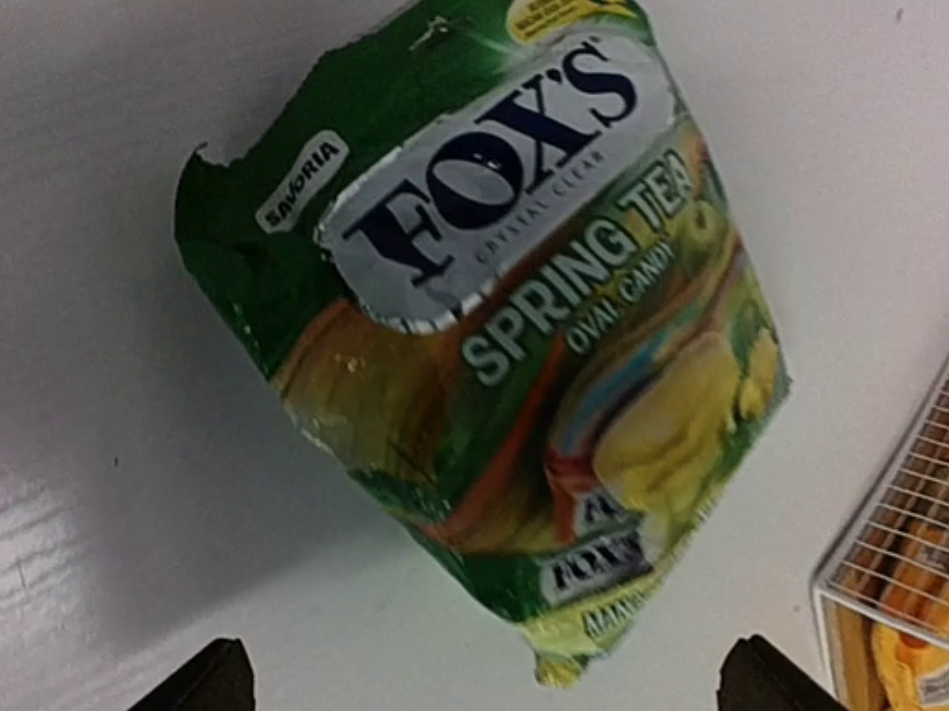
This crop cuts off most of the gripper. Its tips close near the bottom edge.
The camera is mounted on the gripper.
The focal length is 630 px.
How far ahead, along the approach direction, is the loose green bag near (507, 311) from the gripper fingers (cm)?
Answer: 5.2 centimetres
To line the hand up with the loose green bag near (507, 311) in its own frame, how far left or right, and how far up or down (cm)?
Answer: right by 0.4 centimetres, up by 4.3 centimetres
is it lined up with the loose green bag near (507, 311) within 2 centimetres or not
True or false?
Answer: false
